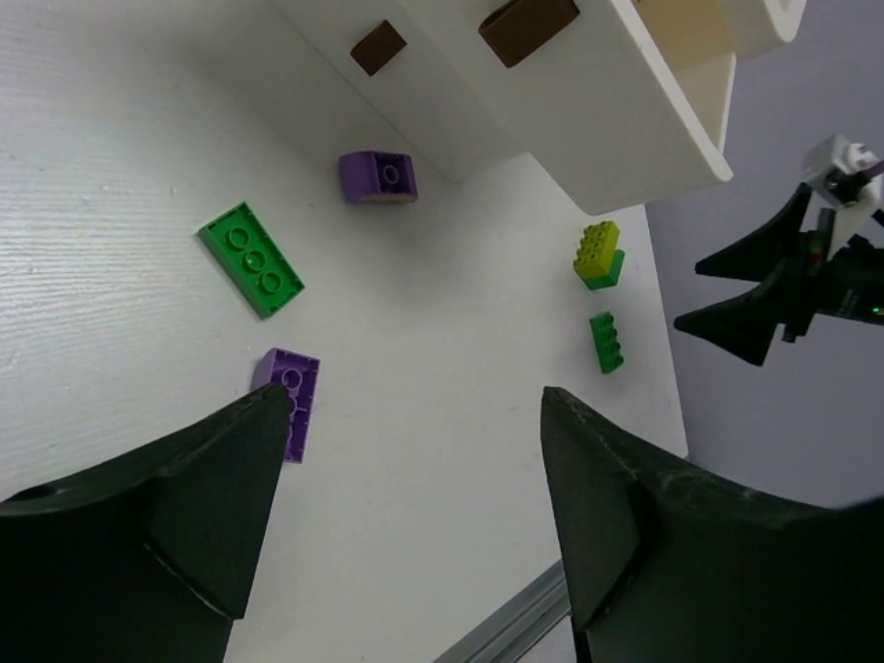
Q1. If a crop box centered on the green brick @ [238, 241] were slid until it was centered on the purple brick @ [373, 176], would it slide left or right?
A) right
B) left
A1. A) right

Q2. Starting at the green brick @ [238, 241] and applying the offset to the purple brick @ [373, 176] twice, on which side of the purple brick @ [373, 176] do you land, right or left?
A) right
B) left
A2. A) right

